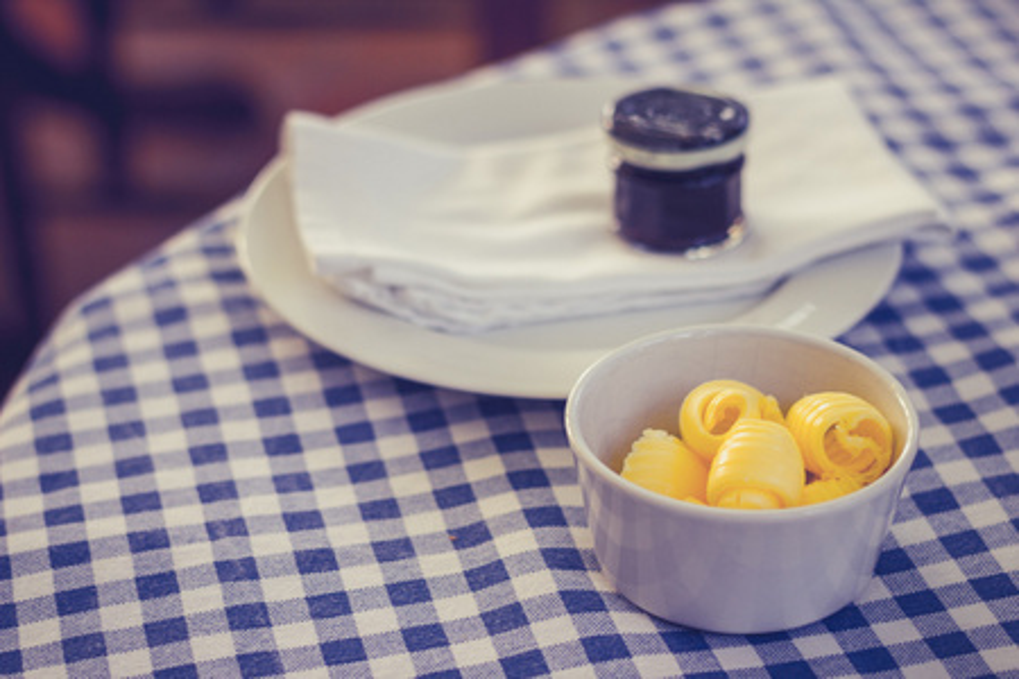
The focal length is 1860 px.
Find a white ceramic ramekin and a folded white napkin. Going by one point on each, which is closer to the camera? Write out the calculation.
White ceramic ramekin: pixel (730, 539), depth ≈ 44.2 cm
Folded white napkin: pixel (564, 225), depth ≈ 59.0 cm
Compare the depths: 44.2 < 59.0
Closer to the camera: white ceramic ramekin
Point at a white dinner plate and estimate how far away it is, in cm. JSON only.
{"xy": [524, 345], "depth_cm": 54.5}
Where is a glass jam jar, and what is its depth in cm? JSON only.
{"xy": [678, 170], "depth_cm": 56.8}
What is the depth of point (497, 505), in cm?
51.0
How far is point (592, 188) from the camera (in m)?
0.611
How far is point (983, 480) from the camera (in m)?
0.506
